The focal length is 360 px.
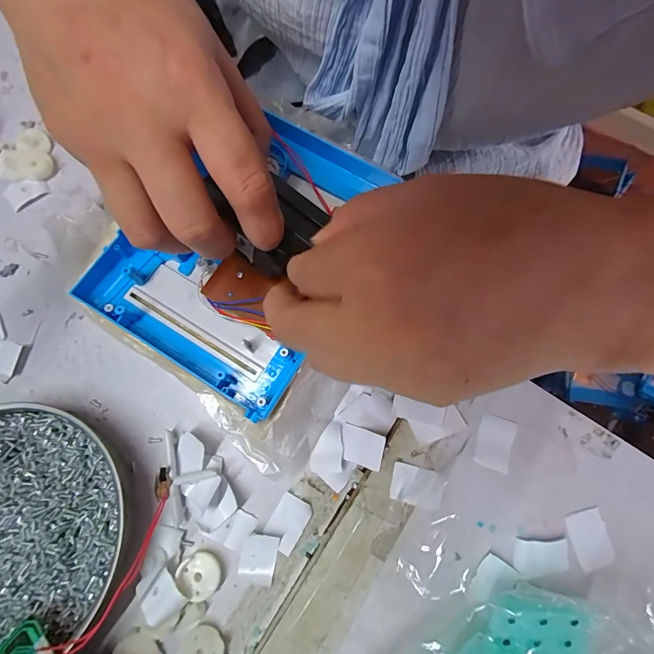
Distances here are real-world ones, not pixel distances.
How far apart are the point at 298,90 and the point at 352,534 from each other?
327 mm

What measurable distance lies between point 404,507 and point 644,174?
0.780 m

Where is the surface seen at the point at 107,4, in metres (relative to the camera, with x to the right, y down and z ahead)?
(-0.075, -0.111, 0.125)

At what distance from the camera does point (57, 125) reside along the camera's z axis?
0.462 feet

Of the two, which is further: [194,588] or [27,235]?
[27,235]

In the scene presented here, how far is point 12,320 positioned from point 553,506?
1.172 feet

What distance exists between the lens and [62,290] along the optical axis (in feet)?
0.810

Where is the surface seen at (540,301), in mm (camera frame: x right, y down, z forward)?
(64, -8, 109)

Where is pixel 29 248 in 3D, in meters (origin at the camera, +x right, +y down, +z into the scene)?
(-0.212, -0.056, 0.259)

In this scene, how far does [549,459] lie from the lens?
21.3cm

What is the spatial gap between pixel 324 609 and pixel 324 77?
0.291 meters

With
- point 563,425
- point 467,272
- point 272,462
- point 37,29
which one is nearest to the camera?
point 467,272

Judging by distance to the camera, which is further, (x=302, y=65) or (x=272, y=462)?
(x=302, y=65)

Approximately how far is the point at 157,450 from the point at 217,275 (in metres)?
0.114

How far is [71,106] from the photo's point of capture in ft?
0.431

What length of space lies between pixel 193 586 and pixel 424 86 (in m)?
0.294

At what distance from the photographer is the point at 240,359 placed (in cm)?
20.8

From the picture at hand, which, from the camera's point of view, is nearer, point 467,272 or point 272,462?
point 467,272

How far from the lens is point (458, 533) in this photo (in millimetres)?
200

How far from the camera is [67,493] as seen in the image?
21.0cm

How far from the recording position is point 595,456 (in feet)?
0.699

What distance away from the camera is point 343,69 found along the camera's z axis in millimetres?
203

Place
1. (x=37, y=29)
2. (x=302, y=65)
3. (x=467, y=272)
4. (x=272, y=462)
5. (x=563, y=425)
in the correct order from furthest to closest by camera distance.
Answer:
(x=302, y=65), (x=563, y=425), (x=272, y=462), (x=37, y=29), (x=467, y=272)
